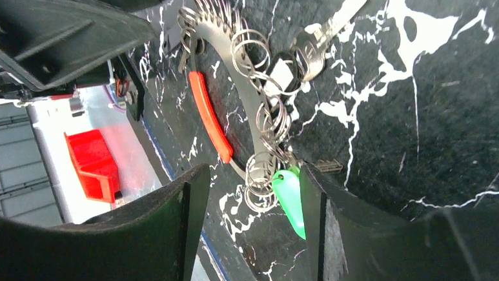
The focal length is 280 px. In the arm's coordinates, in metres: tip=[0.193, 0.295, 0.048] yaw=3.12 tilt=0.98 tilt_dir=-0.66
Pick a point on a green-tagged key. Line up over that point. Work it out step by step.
Green-tagged key: at (286, 176)
Where the gripper would land: (298, 151)
Gap right in the image ≈ -0.002 m
Gap up in the image ≈ -0.015 m
Image right, in the arm's axes = (cos(yaw), sin(yaw)) = (cos(3.12), sin(3.12)) = (-1.000, 0.022)
Image up, in the arm's axes = (-sin(yaw), cos(yaw)) = (-0.022, -1.000)
Move = gap right × image right + gap up × image up = -0.002 × (-1.000, 0.022) + (-0.015) × (-0.022, -1.000) = (0.002, 0.015) m
Target = tip + move = (0.193, 0.295) + (0.002, 0.015) = (0.195, 0.310) m
Distance to move = √(0.002² + 0.015²) = 0.015 m
Lined up before moving (within 0.02 m)? 0.015 < 0.02, so yes
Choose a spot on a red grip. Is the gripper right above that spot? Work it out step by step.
Red grip: at (205, 108)
Where the gripper would land: (298, 151)
Gap right in the image ≈ -0.099 m
Gap up in the image ≈ 0.008 m
Image right, in the arm's axes = (cos(yaw), sin(yaw)) = (cos(3.12), sin(3.12)) = (-1.000, 0.022)
Image up, in the arm's axes = (-sin(yaw), cos(yaw)) = (-0.022, -1.000)
Move = gap right × image right + gap up × image up = -0.099 × (-1.000, 0.022) + 0.008 × (-0.022, -1.000) = (0.099, -0.010) m
Target = tip + move = (0.193, 0.295) + (0.099, -0.010) = (0.292, 0.285) m
Distance to move = √(0.099² + (-0.010)²) = 0.100 m
Lined up (within 0.02 m)? 0.100 ≥ 0.02, so no
